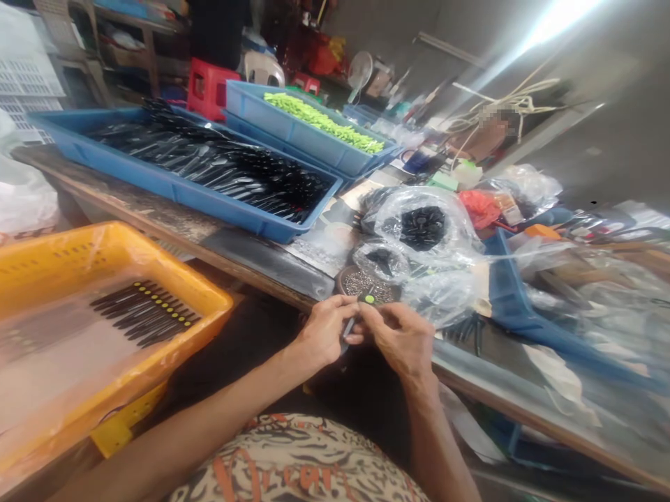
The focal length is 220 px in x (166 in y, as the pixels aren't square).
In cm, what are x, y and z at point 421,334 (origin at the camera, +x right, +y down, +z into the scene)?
(9.3, 12.1, 25.2)

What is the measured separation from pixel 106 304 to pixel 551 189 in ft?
4.98

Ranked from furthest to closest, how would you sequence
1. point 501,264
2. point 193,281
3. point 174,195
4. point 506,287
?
point 501,264, point 506,287, point 193,281, point 174,195

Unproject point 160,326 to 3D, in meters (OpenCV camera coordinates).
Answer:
(-0.429, 0.249, 0.495)

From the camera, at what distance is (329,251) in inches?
16.58

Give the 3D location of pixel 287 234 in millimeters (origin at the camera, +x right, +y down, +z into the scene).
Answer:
(-80, -36, 356)

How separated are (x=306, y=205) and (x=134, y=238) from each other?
357 millimetres

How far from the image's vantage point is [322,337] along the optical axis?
0.23 m

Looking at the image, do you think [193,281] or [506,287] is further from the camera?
[506,287]

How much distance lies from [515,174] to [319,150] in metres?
0.87

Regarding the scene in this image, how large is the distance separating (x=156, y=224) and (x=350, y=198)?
46.5 cm

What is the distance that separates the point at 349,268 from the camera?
39.3 cm

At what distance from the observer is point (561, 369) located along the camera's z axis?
1.397 ft

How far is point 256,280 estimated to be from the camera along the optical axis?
0.33 metres

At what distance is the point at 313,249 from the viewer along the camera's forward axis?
1.332 feet

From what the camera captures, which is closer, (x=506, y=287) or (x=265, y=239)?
(x=265, y=239)

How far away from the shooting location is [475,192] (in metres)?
0.96

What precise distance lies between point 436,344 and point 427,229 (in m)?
0.31

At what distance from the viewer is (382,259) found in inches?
16.60

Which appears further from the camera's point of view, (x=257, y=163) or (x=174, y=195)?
(x=257, y=163)

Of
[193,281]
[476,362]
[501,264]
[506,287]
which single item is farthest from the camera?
[501,264]

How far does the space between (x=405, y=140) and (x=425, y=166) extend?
0.18 m

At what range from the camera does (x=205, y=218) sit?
1.135 feet
